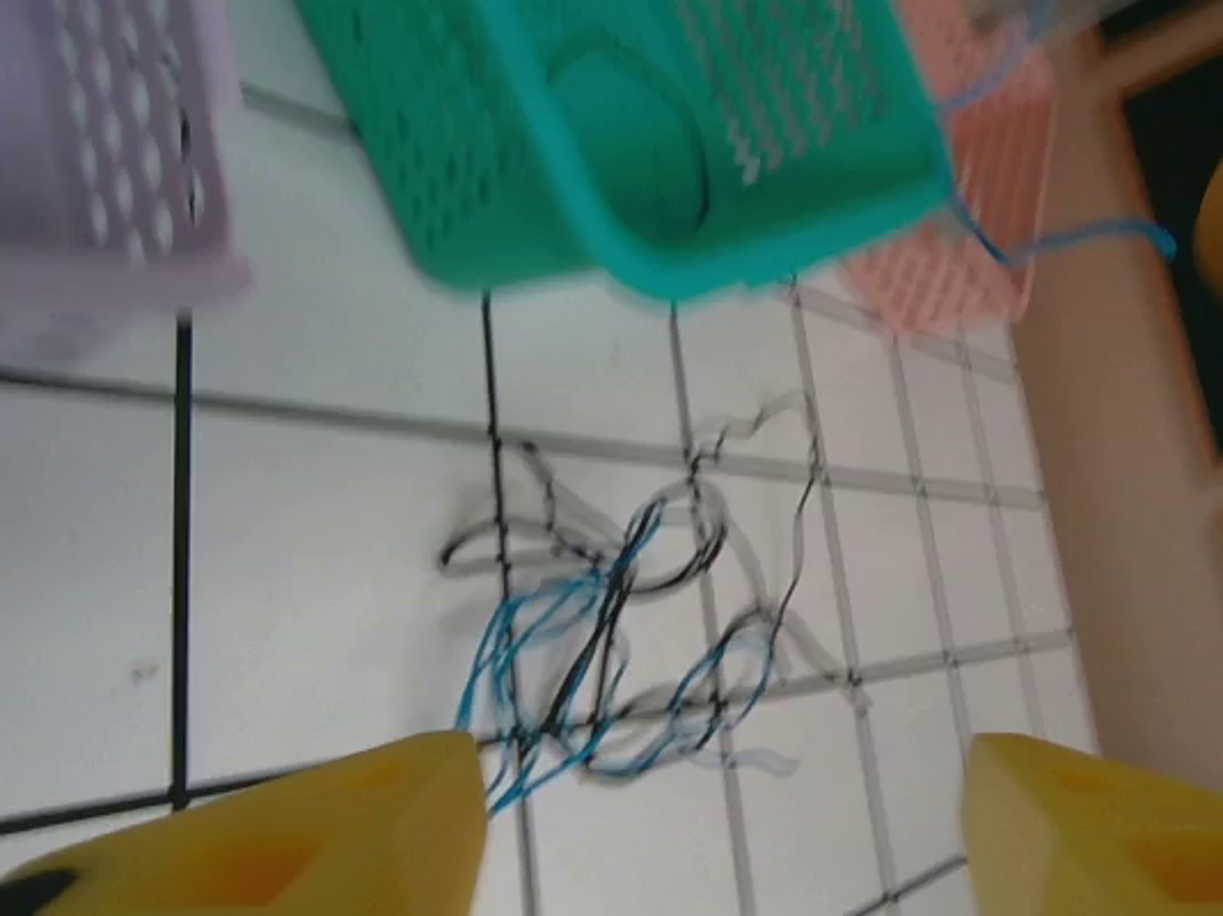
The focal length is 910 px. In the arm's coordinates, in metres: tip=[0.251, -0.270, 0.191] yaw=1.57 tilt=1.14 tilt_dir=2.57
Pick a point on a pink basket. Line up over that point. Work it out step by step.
Pink basket: pixel (930, 280)
Where the gripper would land: (102, 805)
Offset right in the image ≈ 0.330 m
Offset up in the image ≈ 0.280 m
Image right, in the arm's axes = (cos(yaw), sin(yaw)) = (cos(1.57), sin(1.57)) = (0.001, 1.000)
Image up, in the arm's axes = (-sin(yaw), cos(yaw)) = (-1.000, 0.001)
Move = offset right * image right + offset up * image up = 0.330 * (0.001, 1.000) + 0.280 * (-1.000, 0.001) = (-0.280, 0.330) m
Goal = tip + move = (0.251, -0.270) + (-0.280, 0.330) = (-0.029, 0.060) m
Distance to move = sqrt((-0.280)^2 + 0.330^2) = 0.433 m
Lined up already (within 0.02 m)? 0.433 >= 0.02, so no
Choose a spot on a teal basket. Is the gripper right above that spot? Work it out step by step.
Teal basket: pixel (656, 85)
Where the gripper would land: (102, 805)
Offset right in the image ≈ 0.155 m
Offset up in the image ≈ 0.323 m
Image right, in the arm's axes = (cos(yaw), sin(yaw)) = (cos(1.57), sin(1.57)) = (0.001, 1.000)
Image up, in the arm's axes = (-sin(yaw), cos(yaw)) = (-1.000, 0.001)
Move = offset right * image right + offset up * image up = 0.155 * (0.001, 1.000) + 0.323 * (-1.000, 0.001) = (-0.323, 0.155) m
Goal = tip + move = (0.251, -0.270) + (-0.323, 0.155) = (-0.072, -0.115) m
Distance to move = sqrt((-0.323)^2 + 0.155^2) = 0.358 m
Lined up (within 0.02 m)? 0.358 >= 0.02, so no
